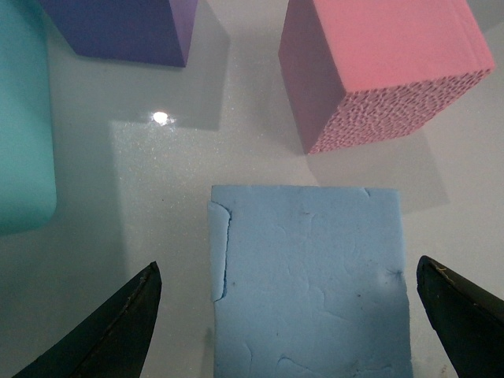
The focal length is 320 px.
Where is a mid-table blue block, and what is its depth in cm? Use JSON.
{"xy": [135, 31], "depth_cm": 14.8}
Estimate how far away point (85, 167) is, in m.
0.16
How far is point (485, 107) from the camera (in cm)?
18.6
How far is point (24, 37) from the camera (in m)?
0.14
